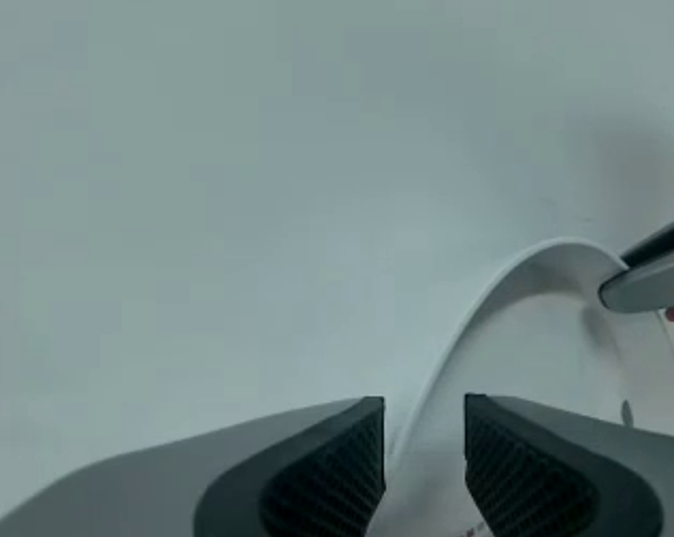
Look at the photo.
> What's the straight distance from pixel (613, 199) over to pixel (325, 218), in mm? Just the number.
331
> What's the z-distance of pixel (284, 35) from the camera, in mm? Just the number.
179
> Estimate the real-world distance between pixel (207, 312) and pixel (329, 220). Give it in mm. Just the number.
96
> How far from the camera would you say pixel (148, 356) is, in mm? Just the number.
202
